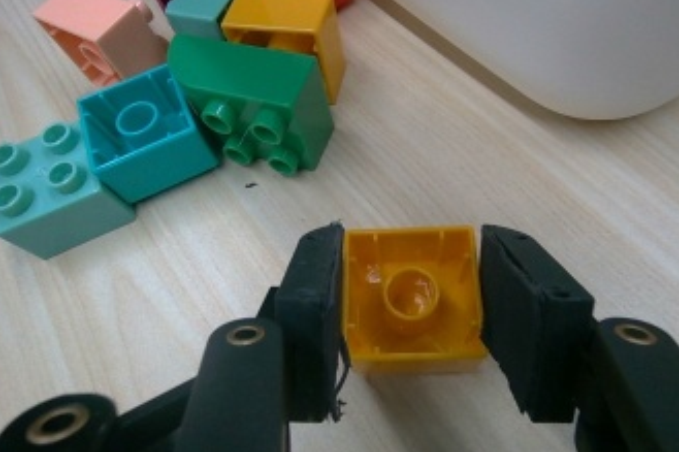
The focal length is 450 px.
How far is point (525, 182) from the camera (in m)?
0.14
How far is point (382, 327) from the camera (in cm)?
9.5
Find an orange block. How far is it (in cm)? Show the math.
Position in the image: (411, 281)
Opposite edges: (414, 230), (414, 370)
Apparent size = 370 - 230 = 140 px
Real size ≈ 2.9 cm
Depth = focal length × real size / apparent size = 450 × 2.9 / 140 = 9.3 cm
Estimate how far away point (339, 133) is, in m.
0.15
